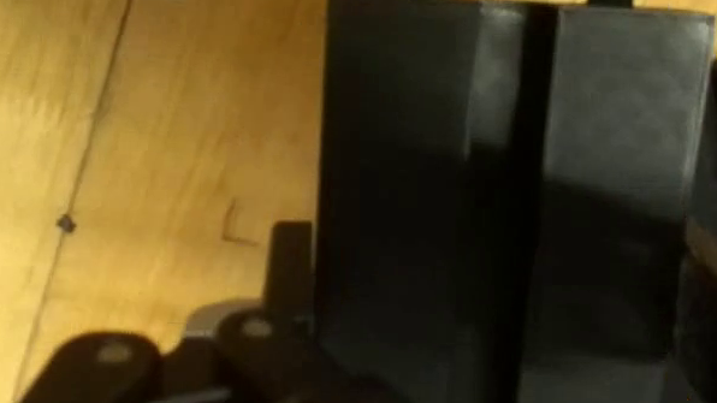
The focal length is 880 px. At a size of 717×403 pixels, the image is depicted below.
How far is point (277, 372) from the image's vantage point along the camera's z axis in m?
0.11

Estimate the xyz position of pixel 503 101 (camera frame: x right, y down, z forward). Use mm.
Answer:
(25, -17, 154)

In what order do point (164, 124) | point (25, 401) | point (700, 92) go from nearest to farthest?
point (25, 401)
point (700, 92)
point (164, 124)

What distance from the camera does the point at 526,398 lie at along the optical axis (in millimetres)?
159

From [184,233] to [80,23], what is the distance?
0.06 meters

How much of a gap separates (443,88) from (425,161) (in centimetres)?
1.3

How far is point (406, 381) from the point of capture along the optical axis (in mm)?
158

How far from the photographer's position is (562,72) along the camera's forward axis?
14.5 cm

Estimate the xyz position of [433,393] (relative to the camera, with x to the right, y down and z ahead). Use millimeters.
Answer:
(13, 34, 158)

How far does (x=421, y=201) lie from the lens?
15.2 centimetres

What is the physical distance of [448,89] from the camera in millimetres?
148

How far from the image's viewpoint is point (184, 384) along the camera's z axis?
117 mm

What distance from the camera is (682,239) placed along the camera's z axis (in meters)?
0.15

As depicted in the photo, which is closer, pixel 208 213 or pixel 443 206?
pixel 443 206

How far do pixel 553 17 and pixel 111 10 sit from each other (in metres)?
0.11

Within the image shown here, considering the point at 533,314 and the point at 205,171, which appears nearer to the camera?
the point at 533,314

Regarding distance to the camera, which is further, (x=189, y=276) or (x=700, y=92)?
(x=189, y=276)

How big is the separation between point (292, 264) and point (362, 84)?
1.27 inches

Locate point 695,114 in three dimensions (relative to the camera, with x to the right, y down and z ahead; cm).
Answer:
(5.5, -1.4, 14.7)

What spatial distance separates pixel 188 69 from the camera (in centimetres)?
21.5

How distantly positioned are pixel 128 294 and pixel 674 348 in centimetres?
14.0

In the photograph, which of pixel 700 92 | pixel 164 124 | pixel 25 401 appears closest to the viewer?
pixel 25 401

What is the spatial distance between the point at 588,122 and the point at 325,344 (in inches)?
2.32
